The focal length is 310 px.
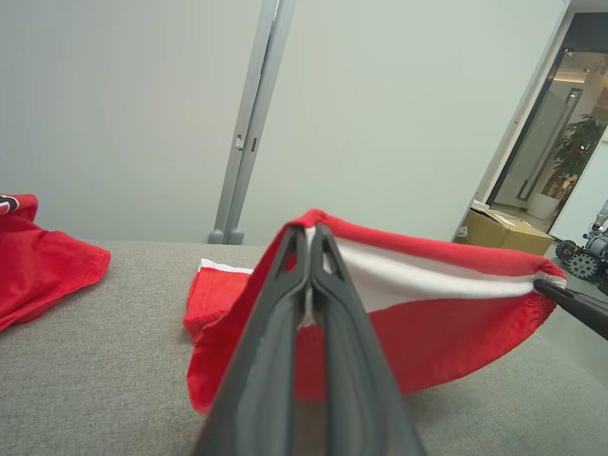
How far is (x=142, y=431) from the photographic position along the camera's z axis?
0.652 ft

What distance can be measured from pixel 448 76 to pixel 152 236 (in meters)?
0.866

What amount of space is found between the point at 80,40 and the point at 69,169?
22.3 cm

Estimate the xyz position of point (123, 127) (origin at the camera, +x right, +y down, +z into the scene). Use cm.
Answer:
(-33.8, -18.9, 56.3)

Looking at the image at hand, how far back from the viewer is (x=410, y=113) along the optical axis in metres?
0.844

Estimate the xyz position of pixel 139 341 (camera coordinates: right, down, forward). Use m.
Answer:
(-0.138, 0.096, 0.257)

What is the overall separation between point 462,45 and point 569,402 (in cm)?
82.3

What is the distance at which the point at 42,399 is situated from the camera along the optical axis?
7.61 inches

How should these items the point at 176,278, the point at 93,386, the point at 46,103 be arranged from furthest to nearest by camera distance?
1. the point at 46,103
2. the point at 176,278
3. the point at 93,386

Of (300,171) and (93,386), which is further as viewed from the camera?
(300,171)

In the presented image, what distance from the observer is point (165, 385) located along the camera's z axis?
231 millimetres

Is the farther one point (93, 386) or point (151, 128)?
point (151, 128)

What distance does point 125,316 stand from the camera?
275 mm

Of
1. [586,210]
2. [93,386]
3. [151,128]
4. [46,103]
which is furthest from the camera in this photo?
[586,210]

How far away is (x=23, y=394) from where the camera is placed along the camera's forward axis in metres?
0.191

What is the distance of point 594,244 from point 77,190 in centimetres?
285.8

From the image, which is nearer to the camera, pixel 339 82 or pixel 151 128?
pixel 151 128

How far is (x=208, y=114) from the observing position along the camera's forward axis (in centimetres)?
63.9

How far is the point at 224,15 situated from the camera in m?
0.563

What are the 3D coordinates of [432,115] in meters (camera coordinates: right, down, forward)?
(0.365, -0.321, 0.874)

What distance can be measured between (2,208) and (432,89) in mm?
914

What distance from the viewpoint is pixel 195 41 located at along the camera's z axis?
21.99 inches
